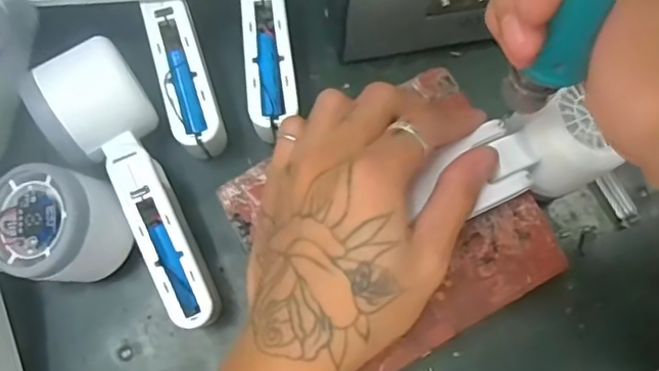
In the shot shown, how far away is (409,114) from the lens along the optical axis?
10.50 inches

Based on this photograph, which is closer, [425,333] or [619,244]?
[425,333]

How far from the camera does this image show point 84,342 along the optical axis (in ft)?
1.085

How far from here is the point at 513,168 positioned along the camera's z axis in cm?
29.9

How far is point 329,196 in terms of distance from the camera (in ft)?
0.801

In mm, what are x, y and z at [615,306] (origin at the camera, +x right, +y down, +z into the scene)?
(167, 71, 340)

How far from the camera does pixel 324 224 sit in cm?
24.3

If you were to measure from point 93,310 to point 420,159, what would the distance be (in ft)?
0.678

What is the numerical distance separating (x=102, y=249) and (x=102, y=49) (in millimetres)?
109

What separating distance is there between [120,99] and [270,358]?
17.1cm

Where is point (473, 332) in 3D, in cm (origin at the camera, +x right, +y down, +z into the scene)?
(8.2, 8.4, 33.1)

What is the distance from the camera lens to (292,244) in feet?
0.824

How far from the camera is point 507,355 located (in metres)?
0.331

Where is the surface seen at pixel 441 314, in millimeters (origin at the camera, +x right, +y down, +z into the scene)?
(58, 66, 297)

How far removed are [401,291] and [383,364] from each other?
6.4 centimetres

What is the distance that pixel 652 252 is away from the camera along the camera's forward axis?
0.341 m

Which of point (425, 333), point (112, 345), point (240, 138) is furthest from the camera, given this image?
point (240, 138)

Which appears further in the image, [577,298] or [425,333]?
[577,298]

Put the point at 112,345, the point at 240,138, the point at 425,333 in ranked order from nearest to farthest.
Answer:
the point at 425,333 < the point at 112,345 < the point at 240,138

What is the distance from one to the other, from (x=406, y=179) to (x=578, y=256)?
0.150 metres

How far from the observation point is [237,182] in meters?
0.313
